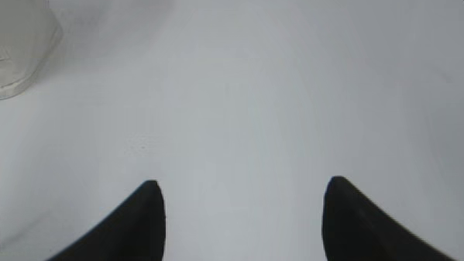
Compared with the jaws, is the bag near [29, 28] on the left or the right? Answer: Left
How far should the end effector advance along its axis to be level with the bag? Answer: Roughly 0.315 m
